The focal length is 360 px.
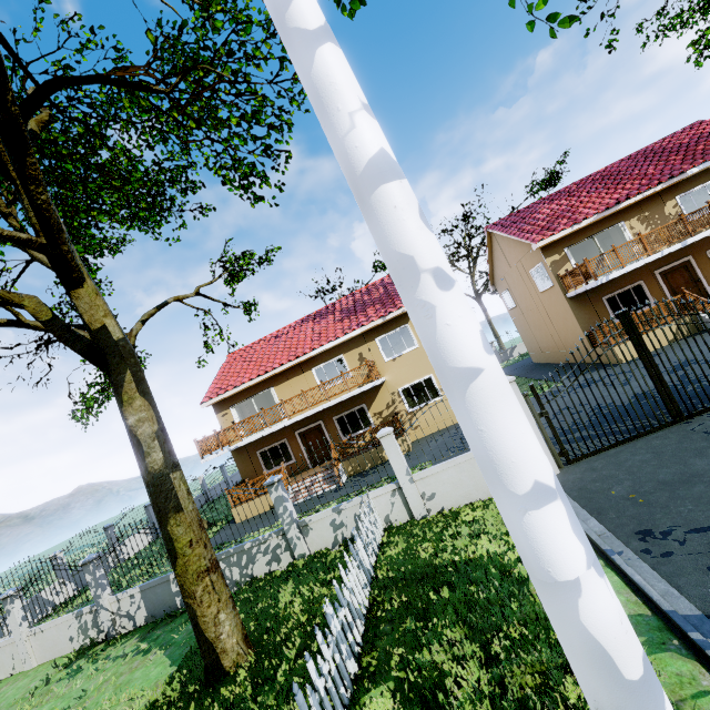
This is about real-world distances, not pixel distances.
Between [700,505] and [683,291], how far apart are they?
1436cm

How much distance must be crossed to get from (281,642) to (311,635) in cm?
57

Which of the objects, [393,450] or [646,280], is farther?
[646,280]

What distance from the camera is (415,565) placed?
6.94m

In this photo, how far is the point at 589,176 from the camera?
21.9 m

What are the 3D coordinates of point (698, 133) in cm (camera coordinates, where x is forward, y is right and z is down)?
(1969, 1904, -1227)

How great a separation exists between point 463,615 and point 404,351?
14.7 metres

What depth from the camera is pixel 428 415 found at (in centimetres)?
1906

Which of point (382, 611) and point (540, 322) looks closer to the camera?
point (382, 611)

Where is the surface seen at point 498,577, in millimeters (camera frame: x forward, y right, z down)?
(5816, 2354, 3644)

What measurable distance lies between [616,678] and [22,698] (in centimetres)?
1418

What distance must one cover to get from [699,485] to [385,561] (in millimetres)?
5754

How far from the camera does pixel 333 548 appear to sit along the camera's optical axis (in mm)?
9453

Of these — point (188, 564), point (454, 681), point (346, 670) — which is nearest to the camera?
point (454, 681)

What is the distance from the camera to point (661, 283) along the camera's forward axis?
17.3 m

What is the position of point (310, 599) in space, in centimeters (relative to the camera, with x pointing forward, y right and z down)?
(721, -91, 497)

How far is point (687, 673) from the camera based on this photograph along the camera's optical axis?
346cm

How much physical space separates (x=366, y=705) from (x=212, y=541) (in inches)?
603

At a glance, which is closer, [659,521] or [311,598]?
[659,521]

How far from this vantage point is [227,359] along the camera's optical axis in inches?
992

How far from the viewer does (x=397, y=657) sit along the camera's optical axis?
497 centimetres

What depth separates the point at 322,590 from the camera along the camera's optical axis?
23.8ft

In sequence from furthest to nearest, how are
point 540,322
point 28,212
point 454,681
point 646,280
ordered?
point 540,322
point 646,280
point 28,212
point 454,681
